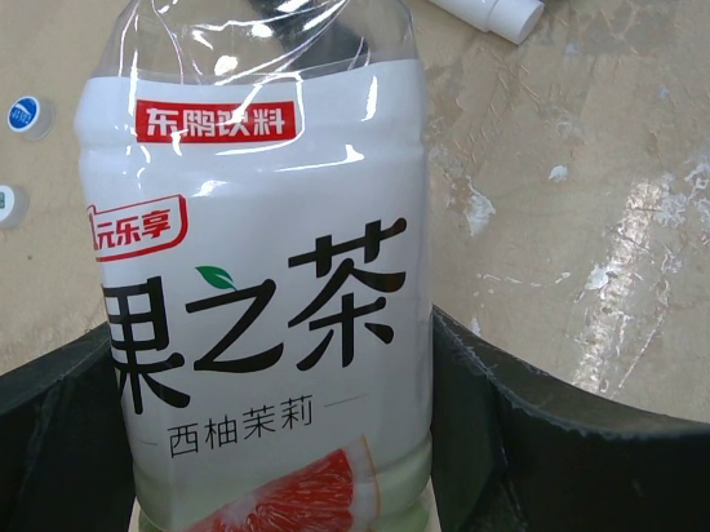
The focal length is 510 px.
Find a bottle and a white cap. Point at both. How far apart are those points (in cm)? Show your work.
Bottle: at (252, 106), depth ≈ 8.4 cm
White cap: at (5, 203), depth ≈ 35.6 cm
Gap across the image ≈ 21.0 cm
Depth gap = 35.6 - 8.4 = 27.2 cm
Total distance = sqrt(gap across the image^2 + depth gap^2) = sqrt(21.0^2 + 27.2^2) = 34.4 cm
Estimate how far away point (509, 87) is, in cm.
29.3
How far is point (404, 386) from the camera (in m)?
0.099
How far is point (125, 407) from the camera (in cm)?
9.8
